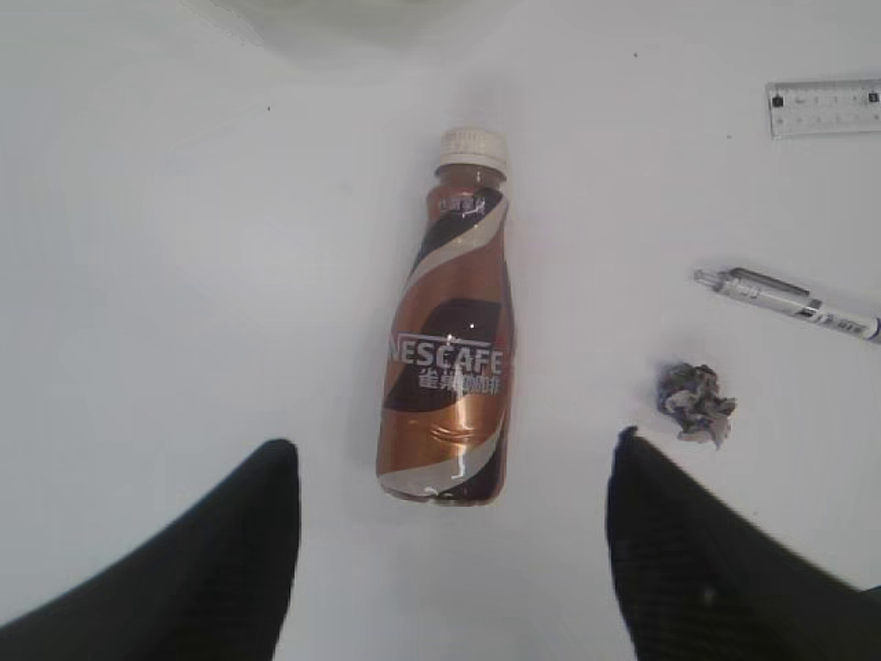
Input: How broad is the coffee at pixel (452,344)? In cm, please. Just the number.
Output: 5.2
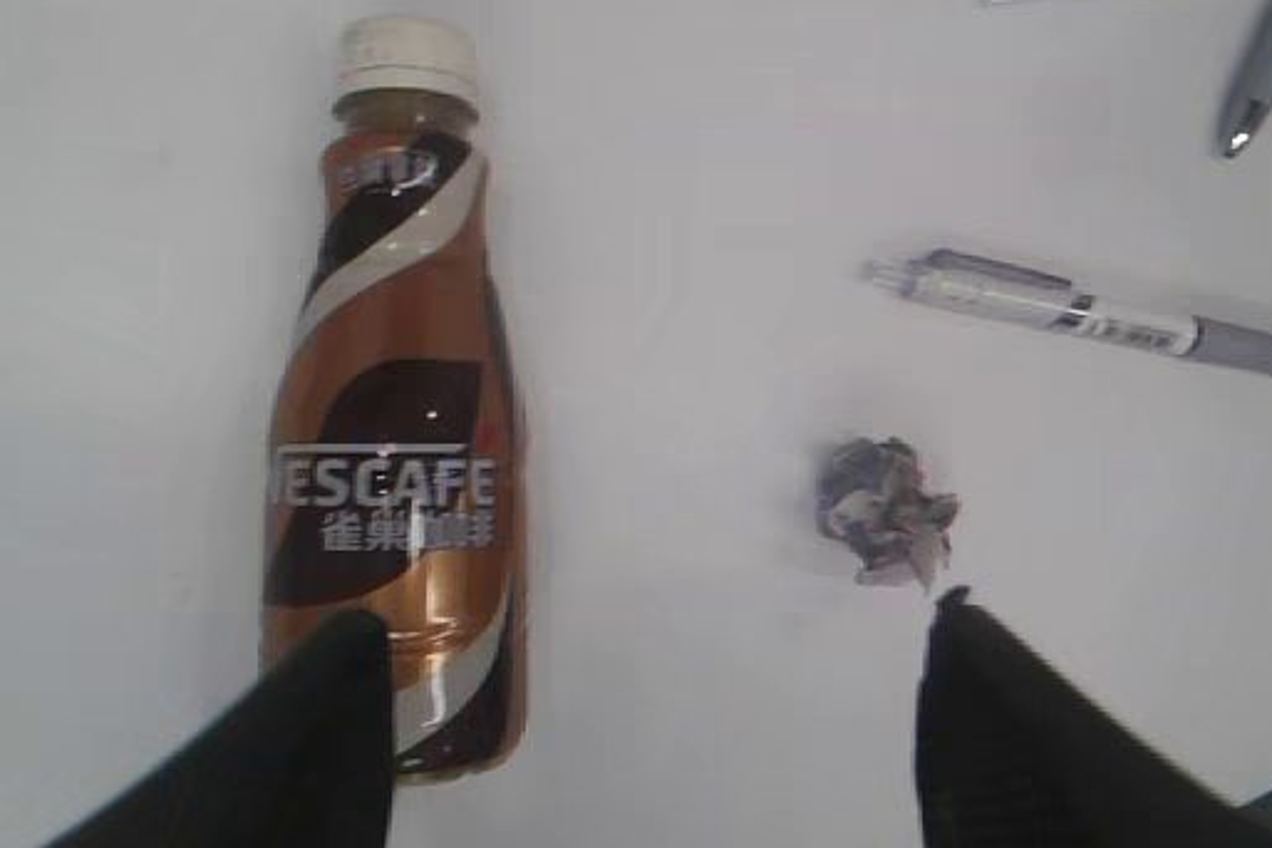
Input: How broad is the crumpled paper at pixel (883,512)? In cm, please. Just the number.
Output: 3.6
